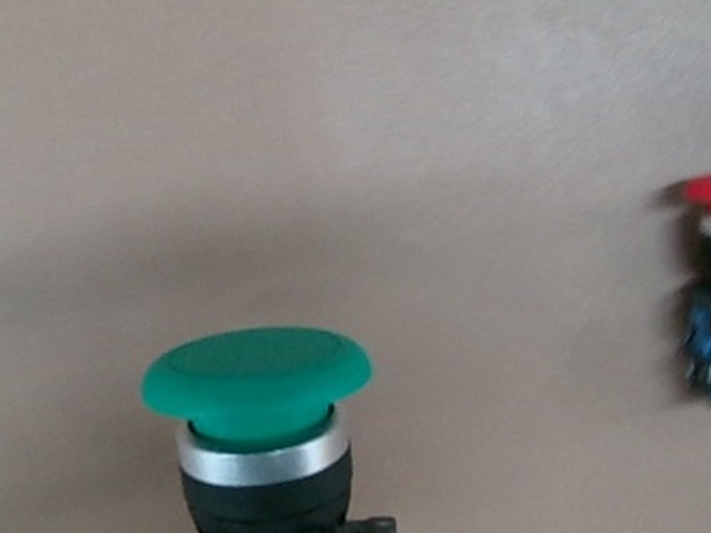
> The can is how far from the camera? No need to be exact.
I don't see a can.
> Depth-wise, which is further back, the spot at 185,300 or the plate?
I can't find the plate in this picture.
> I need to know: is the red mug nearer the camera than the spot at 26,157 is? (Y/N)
I can't answer that: there isn't a red mug in the photo.
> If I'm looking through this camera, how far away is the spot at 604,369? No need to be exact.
That's 12 inches.
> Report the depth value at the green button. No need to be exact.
It's about 5 inches away.
